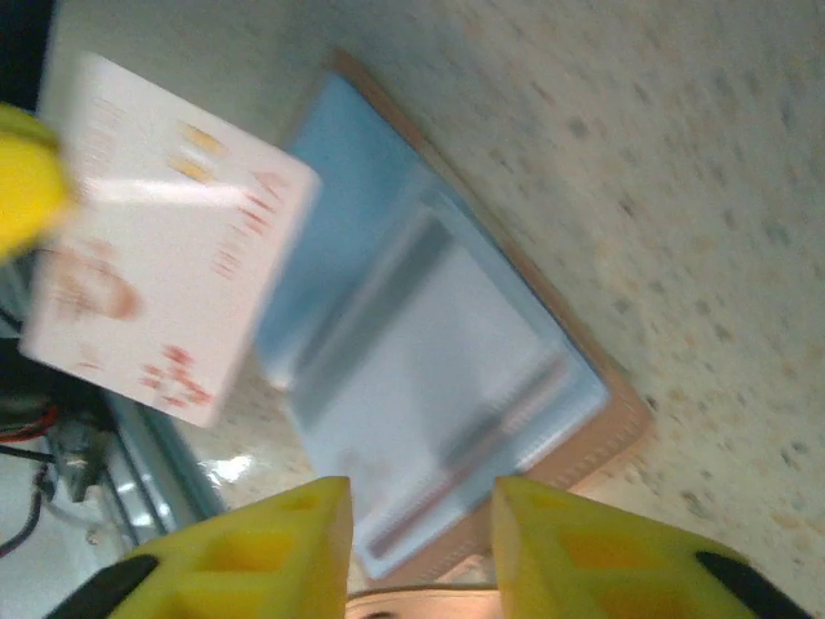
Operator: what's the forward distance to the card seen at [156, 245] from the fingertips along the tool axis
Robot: Something like 56 mm.
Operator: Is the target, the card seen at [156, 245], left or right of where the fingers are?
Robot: Left, I think.
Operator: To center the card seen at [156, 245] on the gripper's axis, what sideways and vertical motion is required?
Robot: You'd move 68 mm left and 31 mm up.
